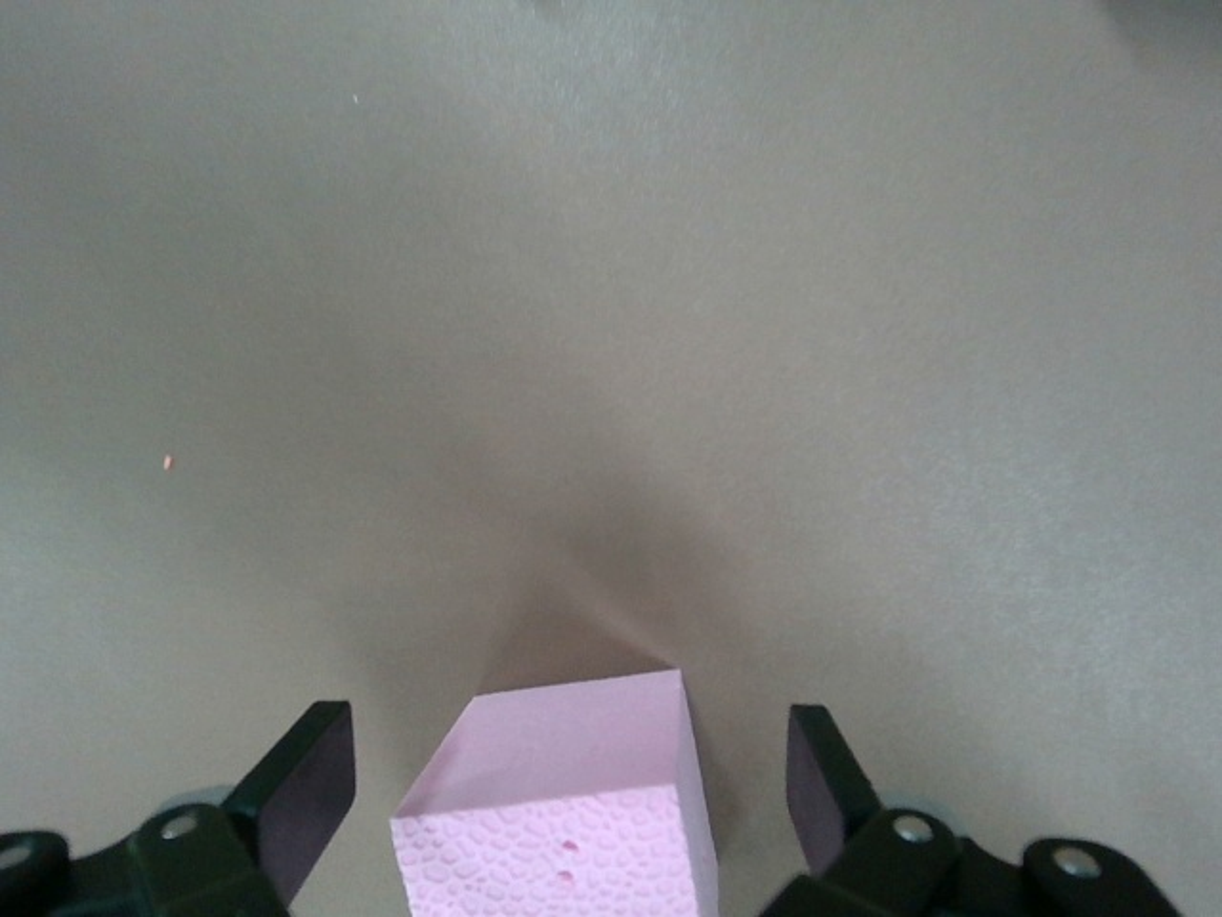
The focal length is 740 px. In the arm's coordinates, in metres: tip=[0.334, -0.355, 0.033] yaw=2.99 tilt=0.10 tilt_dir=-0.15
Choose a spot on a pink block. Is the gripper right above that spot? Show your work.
Pink block: pixel (558, 803)
Going straight down, the gripper lands at: (570, 746)
Gap right in the picture ≈ 0.000 m
Gap up in the picture ≈ -0.003 m
Picture right, in the arm's axes = (cos(yaw), sin(yaw)) = (cos(2.99), sin(2.99)) = (-0.989, 0.151)
Picture up, in the arm's axes = (-sin(yaw), cos(yaw)) = (-0.151, -0.989)
Move = gap right × picture right + gap up × picture up = 0.000 × (-0.989, 0.151) + (-0.003) × (-0.151, -0.989) = (0.000, 0.003) m
Goal = tip + move = (0.334, -0.355) + (0.000, 0.003) = (0.334, -0.352) m
Length of the move = √(0.000² + 0.003²) = 0.003 m
Lined up (within 0.02 m)? 0.003 < 0.02, so yes
